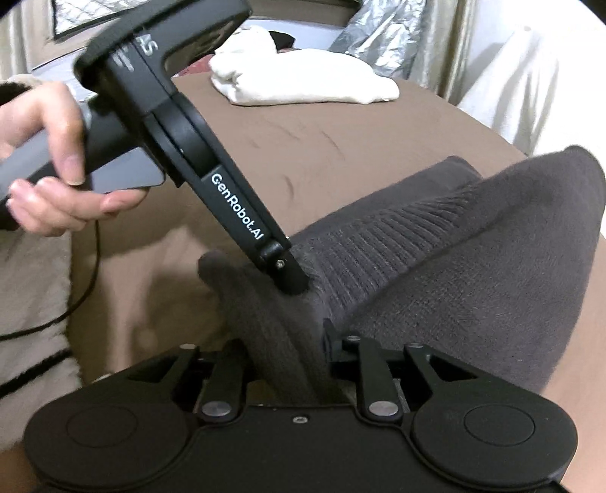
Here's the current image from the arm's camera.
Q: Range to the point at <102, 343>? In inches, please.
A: 5.7
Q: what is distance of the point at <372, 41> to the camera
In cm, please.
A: 90.7
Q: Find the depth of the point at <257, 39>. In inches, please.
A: 24.9
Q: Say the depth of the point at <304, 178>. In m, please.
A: 0.282
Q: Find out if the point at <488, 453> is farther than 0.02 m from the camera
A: Yes.
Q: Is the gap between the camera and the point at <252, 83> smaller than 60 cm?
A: Yes.
